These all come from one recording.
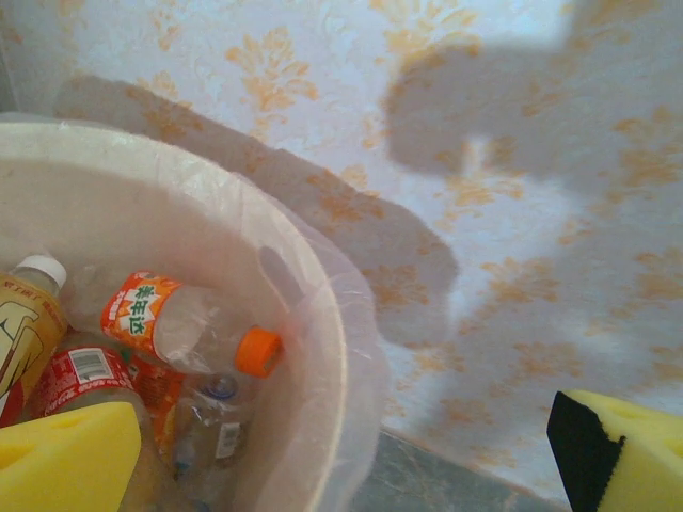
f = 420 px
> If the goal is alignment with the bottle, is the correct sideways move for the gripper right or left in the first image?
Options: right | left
left
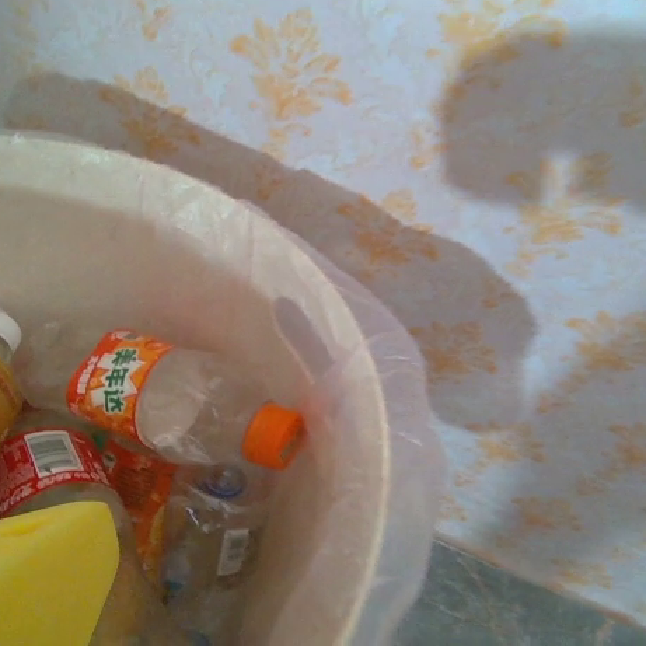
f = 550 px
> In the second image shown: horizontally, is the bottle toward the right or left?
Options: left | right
left
